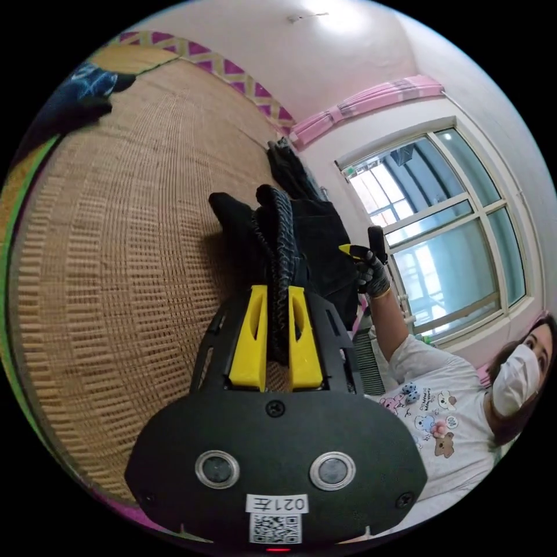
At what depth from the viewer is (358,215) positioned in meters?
1.316

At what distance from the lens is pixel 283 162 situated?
49.5 centimetres

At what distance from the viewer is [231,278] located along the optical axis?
0.254 meters

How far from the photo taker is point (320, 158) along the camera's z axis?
55.67 inches

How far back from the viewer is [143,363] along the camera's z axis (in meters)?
0.119

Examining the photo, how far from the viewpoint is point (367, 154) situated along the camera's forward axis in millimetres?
1240

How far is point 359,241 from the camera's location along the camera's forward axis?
1.340m

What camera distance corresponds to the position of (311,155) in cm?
146.1

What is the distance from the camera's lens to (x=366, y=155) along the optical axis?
1248 mm
